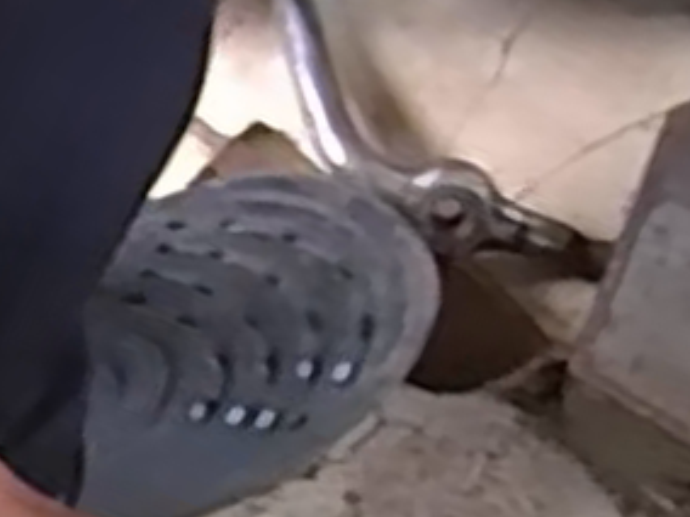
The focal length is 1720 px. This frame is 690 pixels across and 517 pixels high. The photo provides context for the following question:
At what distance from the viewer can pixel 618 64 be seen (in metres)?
0.673

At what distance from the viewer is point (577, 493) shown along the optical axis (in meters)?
0.605

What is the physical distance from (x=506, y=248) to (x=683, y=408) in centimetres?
11.2

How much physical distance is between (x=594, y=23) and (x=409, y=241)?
0.460ft

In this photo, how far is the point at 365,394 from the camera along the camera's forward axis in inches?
23.19

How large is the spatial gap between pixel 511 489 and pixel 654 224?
0.110m

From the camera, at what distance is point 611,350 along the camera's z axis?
1.825 feet

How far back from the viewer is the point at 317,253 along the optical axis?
0.596 metres

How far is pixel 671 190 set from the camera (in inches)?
22.75

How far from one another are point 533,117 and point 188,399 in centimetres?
19.7

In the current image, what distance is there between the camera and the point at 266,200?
0.610 m

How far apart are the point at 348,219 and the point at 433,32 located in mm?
115

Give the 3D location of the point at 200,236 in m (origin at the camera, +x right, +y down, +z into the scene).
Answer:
(-0.050, -0.007, 0.601)

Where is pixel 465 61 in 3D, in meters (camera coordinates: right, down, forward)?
(0.048, -0.078, 0.681)

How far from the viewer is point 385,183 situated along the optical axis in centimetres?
62.1

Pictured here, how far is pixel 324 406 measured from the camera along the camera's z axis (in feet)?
1.905

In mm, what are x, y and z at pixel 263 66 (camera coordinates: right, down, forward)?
(-32, -76, 689)
